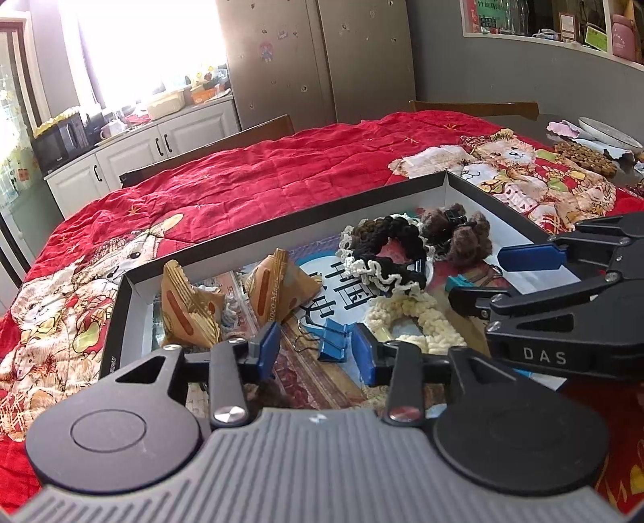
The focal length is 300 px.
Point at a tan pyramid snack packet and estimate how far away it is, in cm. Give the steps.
Location: (276, 285)
Edge pixels: (252, 306), (300, 268)
Span in pixels = √((300 - 252)² + (306 - 268)²) = 61 px
Actual span ≈ 4.0 cm
Depth = focal length · actual span / span in pixels = 300 · 4.0 / 61 = 19.7 cm
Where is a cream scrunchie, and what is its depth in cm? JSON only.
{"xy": [441, 336], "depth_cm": 14.4}
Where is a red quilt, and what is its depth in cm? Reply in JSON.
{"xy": [298, 167], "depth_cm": 42.2}
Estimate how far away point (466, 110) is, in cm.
70.5
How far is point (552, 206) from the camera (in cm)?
25.6
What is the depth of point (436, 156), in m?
0.383
